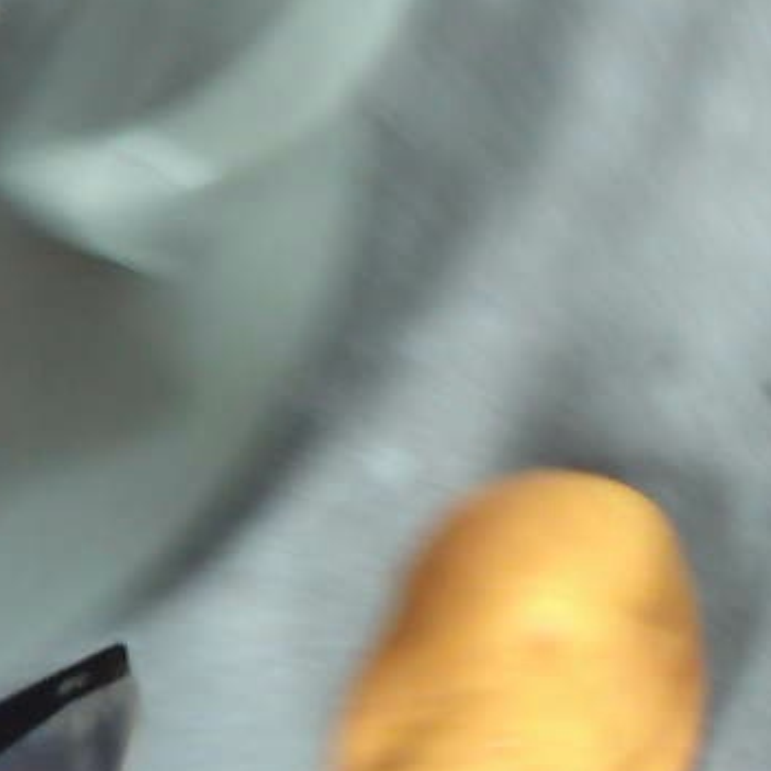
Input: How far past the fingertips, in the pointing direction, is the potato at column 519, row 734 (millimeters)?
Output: 20 mm
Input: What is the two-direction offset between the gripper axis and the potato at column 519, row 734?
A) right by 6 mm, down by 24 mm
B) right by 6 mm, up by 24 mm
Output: A) right by 6 mm, down by 24 mm
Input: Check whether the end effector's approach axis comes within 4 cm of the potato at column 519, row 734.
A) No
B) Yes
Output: B) Yes
